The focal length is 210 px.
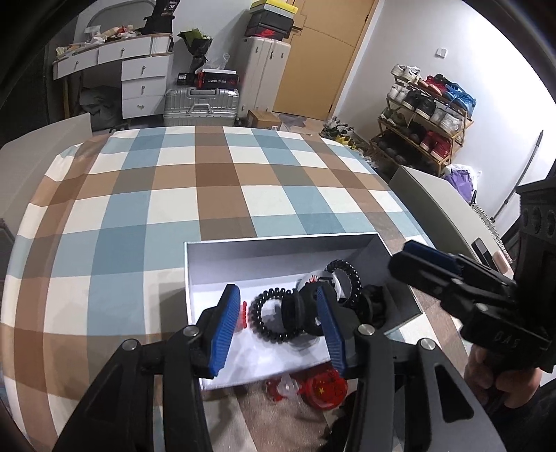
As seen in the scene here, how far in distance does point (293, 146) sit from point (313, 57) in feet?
6.39

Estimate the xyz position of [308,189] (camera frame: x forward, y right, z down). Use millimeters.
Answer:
(336, 47, -77)

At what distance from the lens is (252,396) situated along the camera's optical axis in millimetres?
134

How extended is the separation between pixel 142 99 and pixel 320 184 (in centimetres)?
149.5

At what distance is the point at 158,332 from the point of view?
146mm

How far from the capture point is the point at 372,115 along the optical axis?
67.50 inches

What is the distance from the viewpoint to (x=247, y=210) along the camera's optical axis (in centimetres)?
26.7

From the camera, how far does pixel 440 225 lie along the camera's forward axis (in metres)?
0.36

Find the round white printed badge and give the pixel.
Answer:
(325, 278)

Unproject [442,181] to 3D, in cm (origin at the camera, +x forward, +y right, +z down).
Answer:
(54.3, 55.1, -18.9)

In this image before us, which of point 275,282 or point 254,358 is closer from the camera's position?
point 254,358

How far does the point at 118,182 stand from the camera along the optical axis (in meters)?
0.24

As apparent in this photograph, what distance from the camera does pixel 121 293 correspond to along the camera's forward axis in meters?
0.15

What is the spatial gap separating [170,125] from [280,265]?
1313 millimetres

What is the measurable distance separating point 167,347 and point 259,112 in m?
1.58

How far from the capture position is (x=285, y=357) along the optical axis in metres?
0.16

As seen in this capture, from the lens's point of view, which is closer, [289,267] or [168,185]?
[289,267]

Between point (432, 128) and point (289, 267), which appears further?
point (432, 128)
